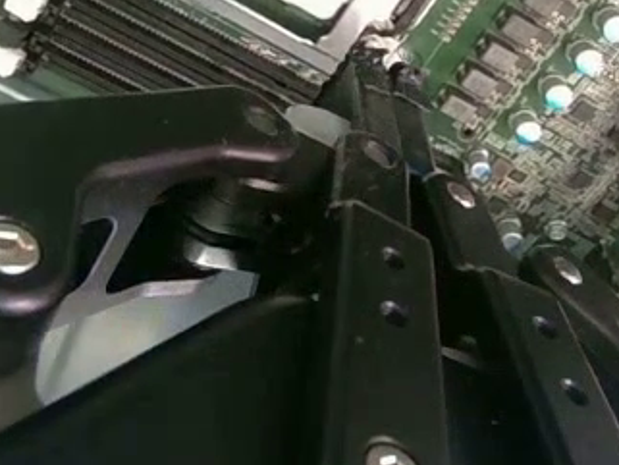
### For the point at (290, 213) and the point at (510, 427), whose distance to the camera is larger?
the point at (290, 213)

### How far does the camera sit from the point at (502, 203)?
26.4 cm

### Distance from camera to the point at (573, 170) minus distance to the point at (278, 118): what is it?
14.2 cm

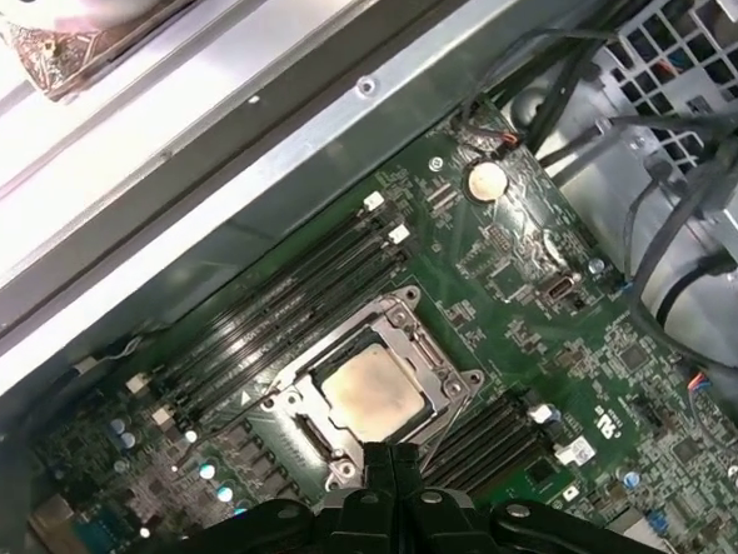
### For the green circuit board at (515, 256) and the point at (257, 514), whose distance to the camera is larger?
the green circuit board at (515, 256)

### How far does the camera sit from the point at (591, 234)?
26.0 cm

